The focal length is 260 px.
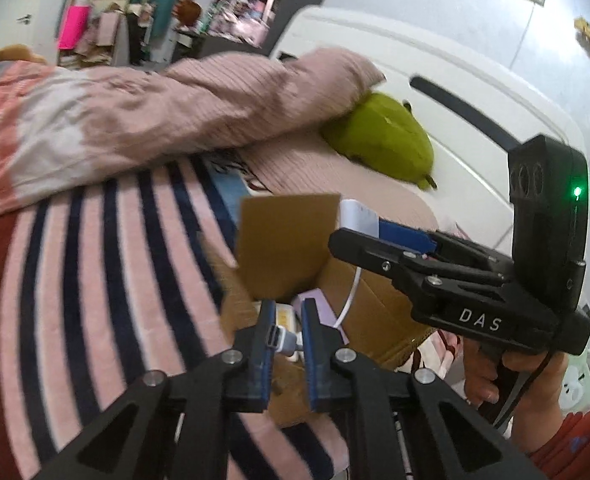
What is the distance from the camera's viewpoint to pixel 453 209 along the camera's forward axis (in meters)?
0.644

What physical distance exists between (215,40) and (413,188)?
48.58 inches

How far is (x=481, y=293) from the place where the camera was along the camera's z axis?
9.2 cm

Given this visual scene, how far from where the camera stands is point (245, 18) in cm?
116.6

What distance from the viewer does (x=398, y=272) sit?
0.388ft

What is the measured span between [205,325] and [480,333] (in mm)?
290

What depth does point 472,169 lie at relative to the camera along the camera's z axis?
23.18 inches

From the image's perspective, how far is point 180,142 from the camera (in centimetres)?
42.2

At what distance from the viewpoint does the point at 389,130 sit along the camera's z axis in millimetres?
598

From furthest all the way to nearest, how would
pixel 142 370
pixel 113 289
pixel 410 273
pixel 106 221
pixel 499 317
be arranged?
pixel 106 221 → pixel 113 289 → pixel 142 370 → pixel 410 273 → pixel 499 317

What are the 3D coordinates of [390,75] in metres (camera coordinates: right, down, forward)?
(0.342, -0.579, 0.740)

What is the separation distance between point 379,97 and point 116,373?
2.713 feet

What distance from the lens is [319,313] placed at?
1.089 ft

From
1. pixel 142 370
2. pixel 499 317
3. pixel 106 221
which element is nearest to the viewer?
pixel 499 317

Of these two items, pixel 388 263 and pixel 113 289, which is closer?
pixel 388 263

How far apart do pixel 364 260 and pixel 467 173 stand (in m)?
0.684

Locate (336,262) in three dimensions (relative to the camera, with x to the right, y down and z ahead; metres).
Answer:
(0.052, 0.028, 0.322)

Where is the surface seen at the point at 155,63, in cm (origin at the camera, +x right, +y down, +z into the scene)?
(-110.4, -140.9, 149.2)

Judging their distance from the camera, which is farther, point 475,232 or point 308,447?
point 475,232

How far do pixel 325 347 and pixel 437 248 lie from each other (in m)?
0.129

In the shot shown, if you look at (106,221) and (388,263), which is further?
(106,221)

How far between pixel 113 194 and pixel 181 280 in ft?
0.759

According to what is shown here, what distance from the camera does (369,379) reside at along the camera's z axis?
0.071m
